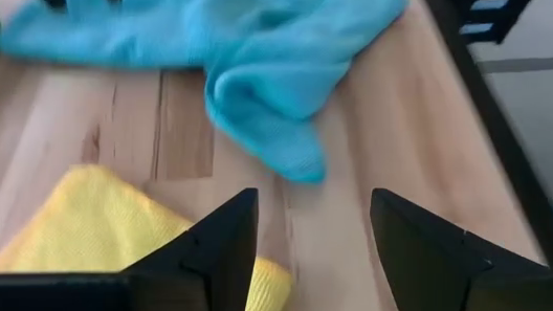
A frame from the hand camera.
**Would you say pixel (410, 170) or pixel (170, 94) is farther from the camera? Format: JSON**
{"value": "pixel (170, 94)"}

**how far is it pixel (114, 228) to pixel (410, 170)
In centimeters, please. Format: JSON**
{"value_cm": 17.8}

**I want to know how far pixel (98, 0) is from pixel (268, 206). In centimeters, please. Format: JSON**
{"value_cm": 23.2}

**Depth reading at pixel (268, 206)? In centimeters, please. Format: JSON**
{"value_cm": 20.0}

